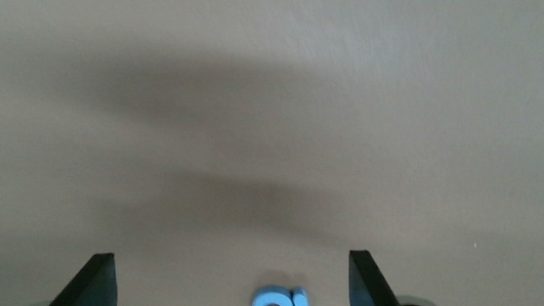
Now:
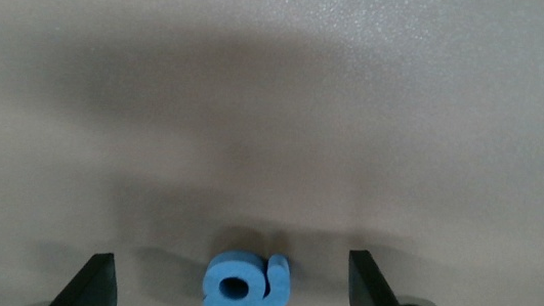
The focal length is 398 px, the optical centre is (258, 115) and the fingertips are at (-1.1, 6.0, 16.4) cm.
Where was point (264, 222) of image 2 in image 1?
[289, 268]
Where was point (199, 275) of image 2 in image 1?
[248, 303]
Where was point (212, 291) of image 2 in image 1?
out of view
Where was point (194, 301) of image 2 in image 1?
out of view
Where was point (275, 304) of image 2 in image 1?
out of view
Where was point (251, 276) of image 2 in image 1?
[283, 302]
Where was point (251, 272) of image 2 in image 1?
[283, 299]
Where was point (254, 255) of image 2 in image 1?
[284, 288]
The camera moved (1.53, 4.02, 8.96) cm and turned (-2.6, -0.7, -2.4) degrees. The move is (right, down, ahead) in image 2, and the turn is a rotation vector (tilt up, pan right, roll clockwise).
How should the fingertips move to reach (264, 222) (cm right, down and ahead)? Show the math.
Same point in image 1: (289, 268)
Lens distortion: small
With the camera's turn undone = (289, 268) rotated by (2.6, 0.7, 2.4) degrees = (287, 249)
Parallax in y = 249 - 222 = 27 px
Pixels from centre = 249 - 115 = 134 px
Depth = (focal length * move down - pixels from centre * move ahead) / parallax = (398 * 4.02 - 134 * 8.96) / 27 = (1599.96 - 1200.64) / 27 = 399.32 / 27 = 14.8 cm
Right of the camera = (x - centre x) * depth / focal length = (264 - 258) * 14.8 / 398 = 0.2 cm
Down from the camera = (y - centre y) * depth / focal length = (222 - 115) * 14.8 / 398 = 4.0 cm
From the fingertips = (right, down, depth) - fingertips = (0.2, 4.0, 14.8) - (-1.1, 6.0, 16.4) = (1.3, -2.0, -1.6) cm
Would closing now pinch that exact spot? no
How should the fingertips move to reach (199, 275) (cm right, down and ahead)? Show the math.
Same point in image 1: (248, 303)
Lens distortion: small
With the camera's turn undone = (248, 303) rotated by (2.6, 0.7, 2.4) degrees = (246, 281)
Parallax in x = 246 - 199 = 47 px
Pixels from centre = 246 - 258 = -12 px
Depth = (focal length * move right - pixels from centre * move ahead) / parallax = (398 * 1.53 - (-12) * 8.96) / 47 = (608.94 - (-107.52)) / 47 = 716.46 / 47 = 15.2 cm
Right of the camera = (x - centre x) * depth / focal length = (199 - 258) * 15.2 / 398 = -2.3 cm
Down from the camera = (y - centre y) * depth / focal length = (275 - 115) * 15.2 / 398 = 6.1 cm
From the fingertips = (right, down, depth) - fingertips = (-2.3, 6.1, 15.2) - (-1.1, 6.0, 16.4) = (-1.2, 0.1, -1.2) cm
Would closing now pinch that exact spot? yes
